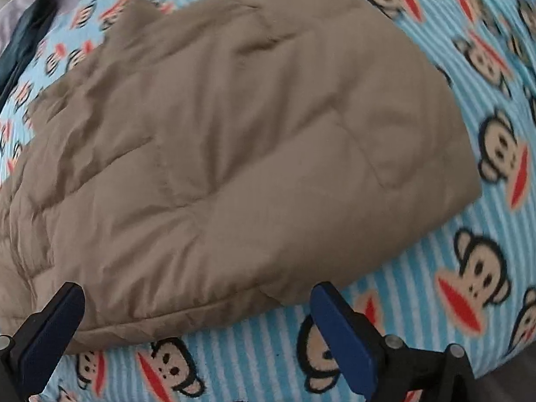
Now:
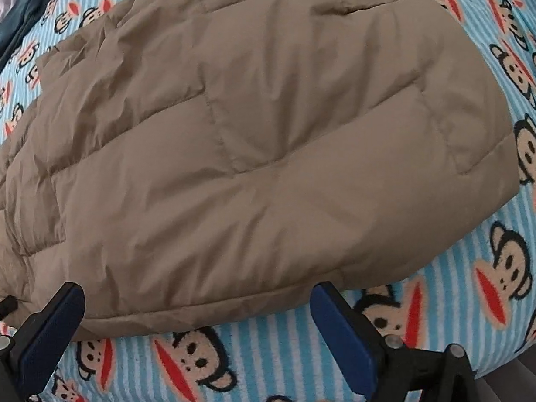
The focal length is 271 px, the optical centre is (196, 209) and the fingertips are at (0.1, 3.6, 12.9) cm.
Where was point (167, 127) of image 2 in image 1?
[125, 171]
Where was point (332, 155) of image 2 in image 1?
[250, 187]
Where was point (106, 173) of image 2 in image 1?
[82, 208]
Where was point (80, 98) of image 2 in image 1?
[60, 146]
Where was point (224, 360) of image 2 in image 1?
[192, 369]
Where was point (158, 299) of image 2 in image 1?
[123, 313]
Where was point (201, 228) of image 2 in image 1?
[150, 253]
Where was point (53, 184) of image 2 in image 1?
[44, 218]
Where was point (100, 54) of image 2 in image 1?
[74, 106]
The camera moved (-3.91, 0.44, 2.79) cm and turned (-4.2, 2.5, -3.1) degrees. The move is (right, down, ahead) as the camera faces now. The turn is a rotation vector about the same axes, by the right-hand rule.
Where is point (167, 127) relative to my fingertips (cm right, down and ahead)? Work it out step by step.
In image 1: (125, 171)
Lens distortion: small
Without the rotation = (125, 171) rotated by (4.2, -2.5, 3.1) degrees = (114, 146)
Shift in x = 114 - 167 = -53 px
Pixels from centre = 114 - 196 = -82 px
Depth = (focal length * move right - pixels from centre * move ahead) / shift = (271 * (-3.91) - (-82) * 2.79) / (-53) = (-1059.61 - (-228.78)) / (-53) = -830.83 / (-53) = 15.7 cm
Right of the camera ~ -1.7 cm
Down from the camera ~ -4.9 cm
From the fingertips = (right, down, depth) - fingertips = (-1.7, -4.9, 15.7) - (0.1, 3.6, 12.9) = (-1.8, -8.5, 2.8) cm
Would closing now pinch that exact spot? no
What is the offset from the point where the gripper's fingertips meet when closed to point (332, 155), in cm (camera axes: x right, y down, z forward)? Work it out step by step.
In image 1: (250, 187)
Lens distortion: too large to triangulate
Depth ~ 11.0 cm
Right of the camera ~ 6.2 cm
Down from the camera ~ -2.4 cm
From the fingertips = (right, down, depth) - fingertips = (6.2, -2.4, 11.0) - (0.1, 3.6, 12.9) = (6.1, -6.0, -1.9) cm
Would closing now pinch that exact spot? no
